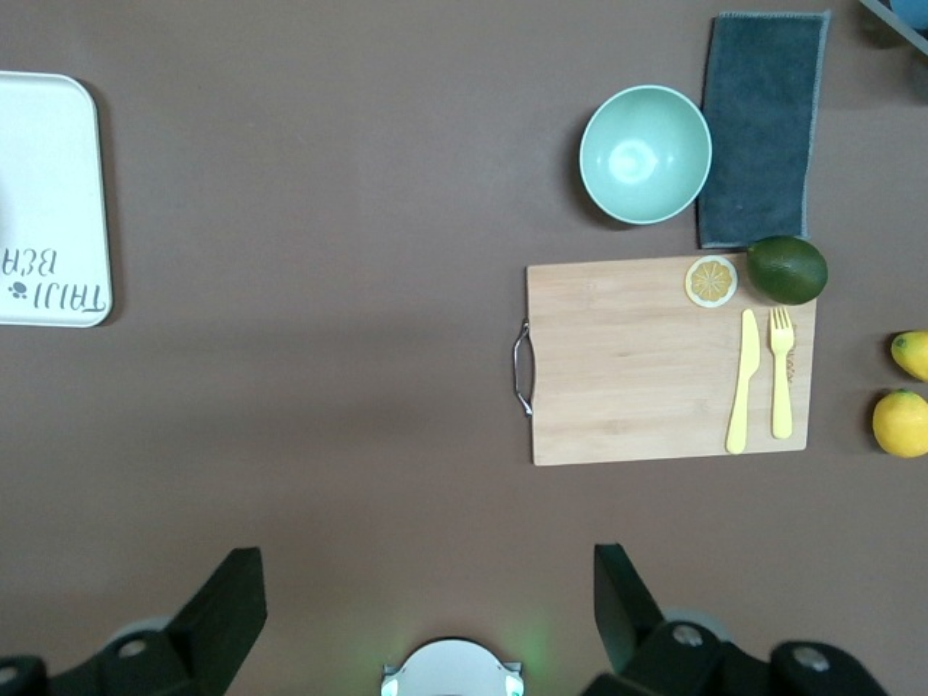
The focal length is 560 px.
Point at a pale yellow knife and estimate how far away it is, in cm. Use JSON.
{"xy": [735, 441], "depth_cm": 66.2}
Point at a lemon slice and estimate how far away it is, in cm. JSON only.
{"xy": [711, 276], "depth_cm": 62.4}
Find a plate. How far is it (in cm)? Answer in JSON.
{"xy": [52, 210], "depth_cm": 61.0}
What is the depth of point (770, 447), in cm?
66.7
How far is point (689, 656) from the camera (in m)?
0.10
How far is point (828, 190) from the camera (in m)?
0.62
